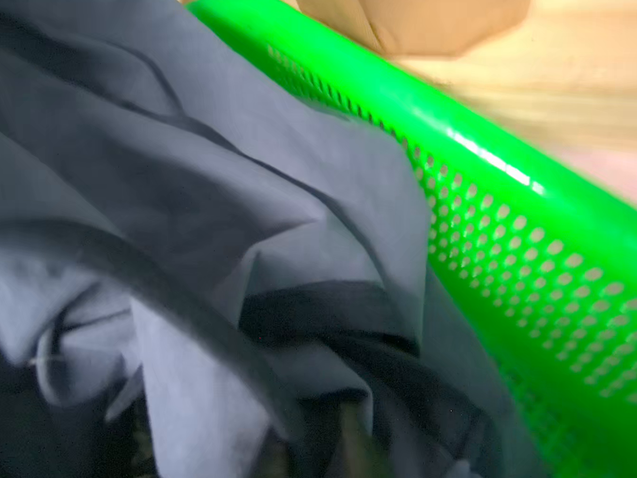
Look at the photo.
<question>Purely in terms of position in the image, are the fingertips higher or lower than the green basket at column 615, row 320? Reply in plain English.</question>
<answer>The fingertips are lower in the image.</answer>
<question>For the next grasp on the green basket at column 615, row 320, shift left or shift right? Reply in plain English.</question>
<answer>The green basket at column 615, row 320 lies to the gripper's right.</answer>
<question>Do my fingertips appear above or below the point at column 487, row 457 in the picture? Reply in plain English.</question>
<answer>In the picture, the fingertips are above the point at column 487, row 457.</answer>
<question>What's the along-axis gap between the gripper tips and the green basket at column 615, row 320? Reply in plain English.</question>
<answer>The green basket at column 615, row 320 lies ahead of the gripper tips, along the gripper axis, by 3 centimetres.</answer>
